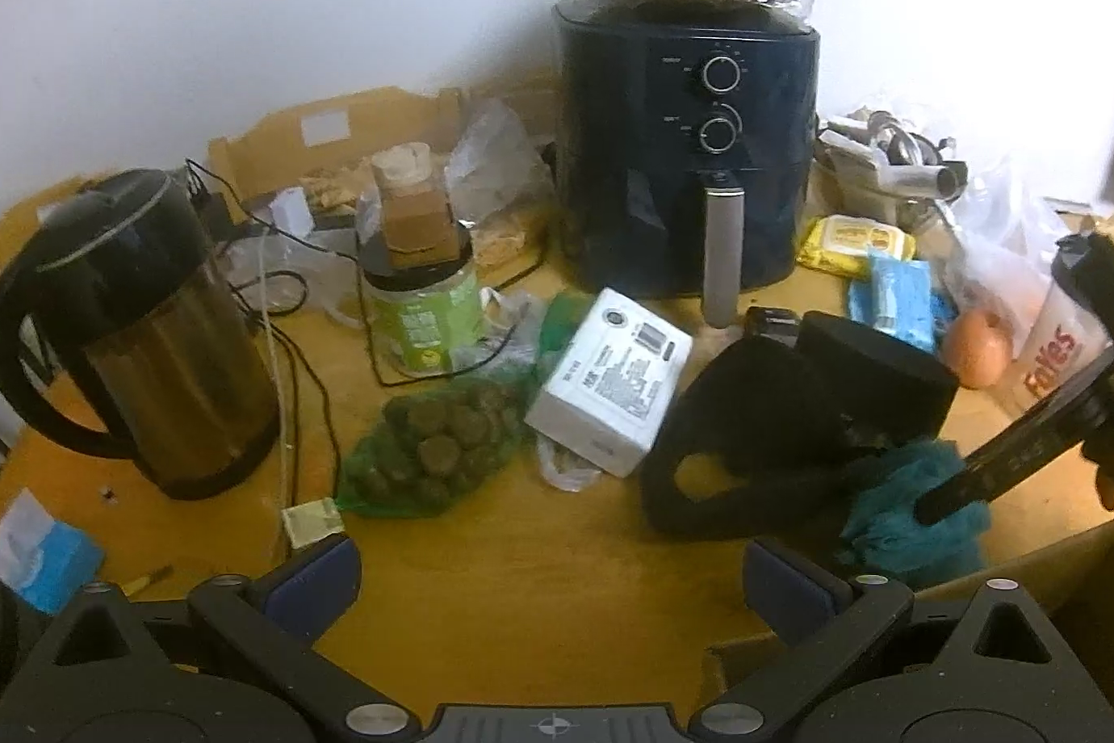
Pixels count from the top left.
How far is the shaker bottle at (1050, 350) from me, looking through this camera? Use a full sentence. Relative to the camera, the shaker bottle at (1050, 350) sits at a depth of 37.8 centimetres.
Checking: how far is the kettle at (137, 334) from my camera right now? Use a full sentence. The z-distance from the camera to the kettle at (137, 334) is 34.0 centimetres.
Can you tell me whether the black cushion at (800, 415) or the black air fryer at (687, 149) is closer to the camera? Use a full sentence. Measured from the camera, the closer of the black cushion at (800, 415) and the black air fryer at (687, 149) is the black cushion.
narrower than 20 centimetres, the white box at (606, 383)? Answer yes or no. Yes
